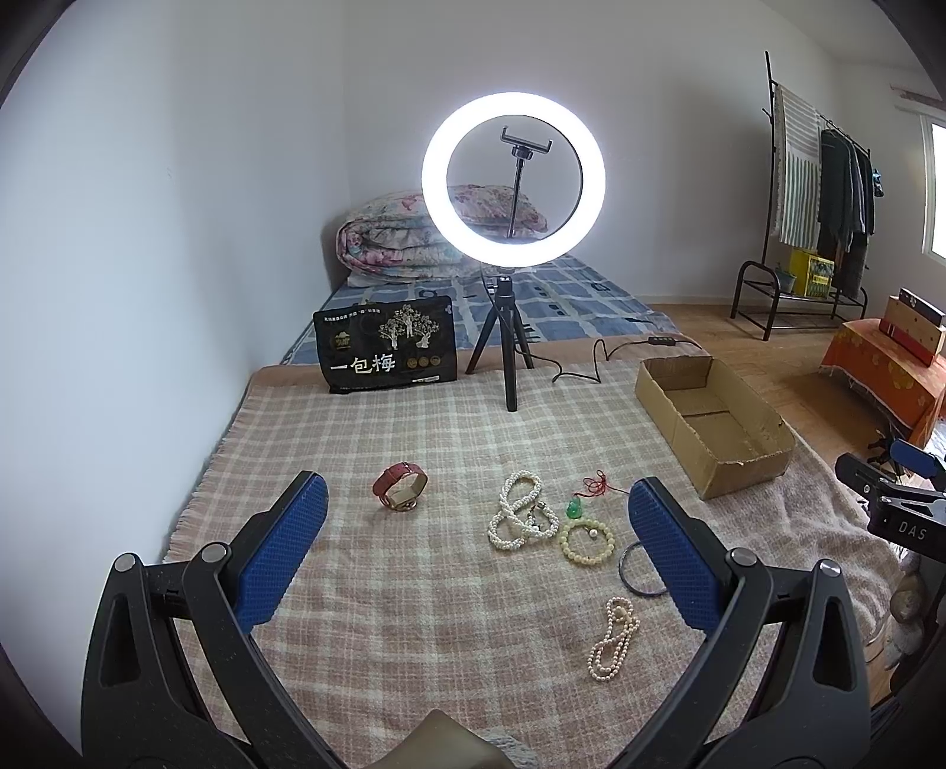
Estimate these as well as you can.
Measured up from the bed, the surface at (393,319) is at 0.12 metres.
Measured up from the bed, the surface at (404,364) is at 0.04 metres.
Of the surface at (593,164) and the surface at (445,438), the surface at (445,438) is lower.
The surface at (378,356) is 0.06 metres above the bed.
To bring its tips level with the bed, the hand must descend 0.23 metres.
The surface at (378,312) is 0.13 metres above the bed.
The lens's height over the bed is 0.33 metres.
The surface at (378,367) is 0.04 metres above the bed.
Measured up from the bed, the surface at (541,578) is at 0.00 metres.
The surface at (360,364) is 0.05 metres above the bed.
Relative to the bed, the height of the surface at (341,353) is 0.08 metres.
